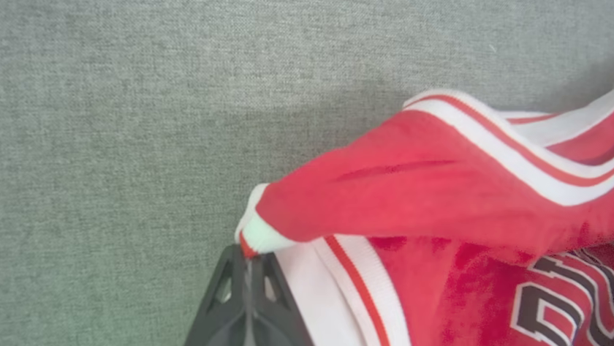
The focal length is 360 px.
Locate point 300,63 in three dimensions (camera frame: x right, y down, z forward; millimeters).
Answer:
(-4, -45, 151)

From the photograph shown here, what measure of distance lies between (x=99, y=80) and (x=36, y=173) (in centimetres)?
4.0

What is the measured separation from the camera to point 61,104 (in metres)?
0.12

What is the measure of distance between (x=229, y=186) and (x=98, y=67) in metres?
0.07

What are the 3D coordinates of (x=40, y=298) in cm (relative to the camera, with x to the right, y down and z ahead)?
(-9.5, 4.5, 11.2)

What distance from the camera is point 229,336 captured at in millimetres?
66

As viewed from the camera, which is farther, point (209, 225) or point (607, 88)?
point (607, 88)

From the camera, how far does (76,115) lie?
11.9 cm

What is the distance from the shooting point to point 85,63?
12.1 cm

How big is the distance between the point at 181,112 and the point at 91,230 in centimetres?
5.5

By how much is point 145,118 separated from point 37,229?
55mm

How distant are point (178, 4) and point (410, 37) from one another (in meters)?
0.10

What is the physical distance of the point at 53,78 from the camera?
117 mm

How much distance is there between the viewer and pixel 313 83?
0.15 m

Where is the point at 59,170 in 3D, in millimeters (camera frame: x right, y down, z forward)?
(-88, -1, 116)

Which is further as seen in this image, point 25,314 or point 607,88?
point 607,88

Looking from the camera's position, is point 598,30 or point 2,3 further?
point 598,30

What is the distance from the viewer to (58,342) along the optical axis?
11.4 centimetres

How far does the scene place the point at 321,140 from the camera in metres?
0.15

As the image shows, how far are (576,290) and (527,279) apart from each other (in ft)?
0.08

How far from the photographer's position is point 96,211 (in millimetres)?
120
